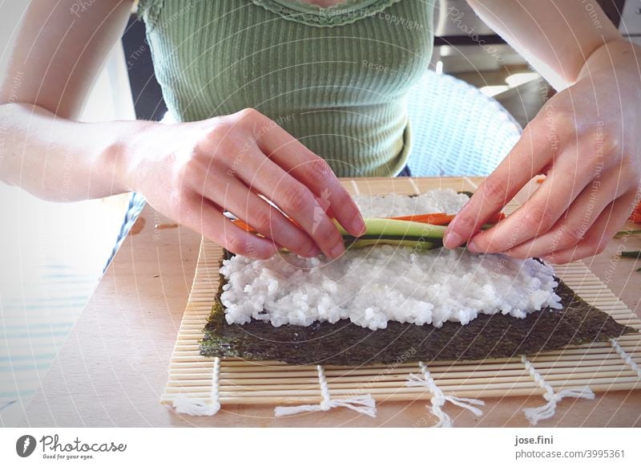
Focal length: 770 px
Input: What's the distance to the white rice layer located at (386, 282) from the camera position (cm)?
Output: 38.9 cm from the camera.
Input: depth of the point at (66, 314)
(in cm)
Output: The depth is 40.0 cm.
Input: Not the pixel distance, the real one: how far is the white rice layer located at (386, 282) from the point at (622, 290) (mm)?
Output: 130 mm or so.
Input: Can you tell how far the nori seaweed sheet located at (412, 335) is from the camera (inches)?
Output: Approximately 14.1 in.
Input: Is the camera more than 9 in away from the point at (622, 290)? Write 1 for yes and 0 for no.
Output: 1
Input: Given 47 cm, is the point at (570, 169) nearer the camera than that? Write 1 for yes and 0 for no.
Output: 1
